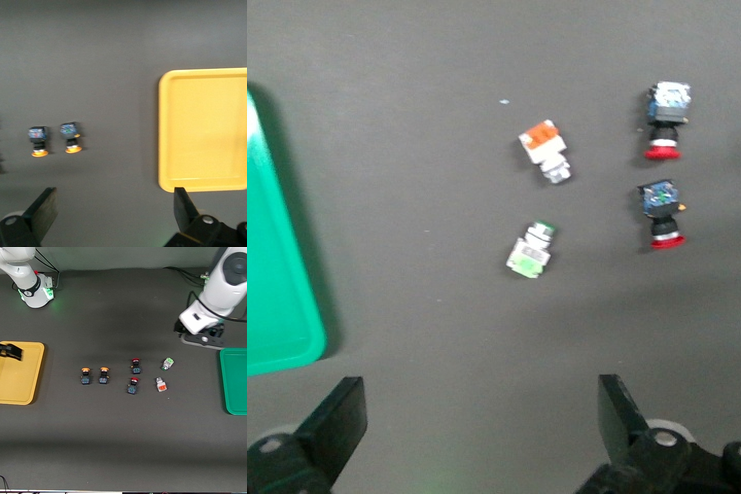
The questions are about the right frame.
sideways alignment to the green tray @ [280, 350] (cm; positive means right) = -26.7
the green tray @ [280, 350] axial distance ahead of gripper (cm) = 30.9
